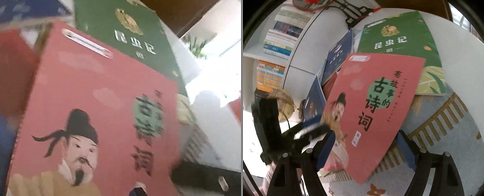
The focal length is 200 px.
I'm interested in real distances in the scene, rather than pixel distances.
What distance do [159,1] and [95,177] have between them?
0.372 meters

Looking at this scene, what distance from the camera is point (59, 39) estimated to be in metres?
0.184

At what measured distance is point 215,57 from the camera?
157.2 centimetres

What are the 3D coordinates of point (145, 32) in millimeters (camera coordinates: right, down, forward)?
(43, -102, 305)

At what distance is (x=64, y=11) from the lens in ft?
0.715

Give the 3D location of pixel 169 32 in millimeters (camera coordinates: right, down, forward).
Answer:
(101, -129, 381)

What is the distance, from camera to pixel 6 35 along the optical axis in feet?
0.523

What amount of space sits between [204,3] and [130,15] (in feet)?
0.558

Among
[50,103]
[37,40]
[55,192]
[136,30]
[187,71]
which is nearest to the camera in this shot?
[55,192]

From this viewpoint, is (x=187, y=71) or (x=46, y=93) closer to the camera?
(x=46, y=93)

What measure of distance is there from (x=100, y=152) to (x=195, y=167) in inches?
4.31

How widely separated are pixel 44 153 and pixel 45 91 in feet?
0.158

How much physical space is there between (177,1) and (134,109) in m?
0.291

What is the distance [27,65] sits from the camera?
155 millimetres

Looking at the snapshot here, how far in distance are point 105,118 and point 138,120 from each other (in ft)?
0.132

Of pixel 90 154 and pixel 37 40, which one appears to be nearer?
pixel 90 154

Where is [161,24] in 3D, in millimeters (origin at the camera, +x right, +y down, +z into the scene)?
(82, -137, 361)

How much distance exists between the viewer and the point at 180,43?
0.387 m

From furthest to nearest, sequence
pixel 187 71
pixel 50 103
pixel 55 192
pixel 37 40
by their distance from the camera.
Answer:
pixel 187 71
pixel 37 40
pixel 50 103
pixel 55 192

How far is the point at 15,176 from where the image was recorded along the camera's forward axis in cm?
10.6

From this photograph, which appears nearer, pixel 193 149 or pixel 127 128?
pixel 127 128

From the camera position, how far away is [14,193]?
0.101 metres

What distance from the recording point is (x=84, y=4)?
253 millimetres
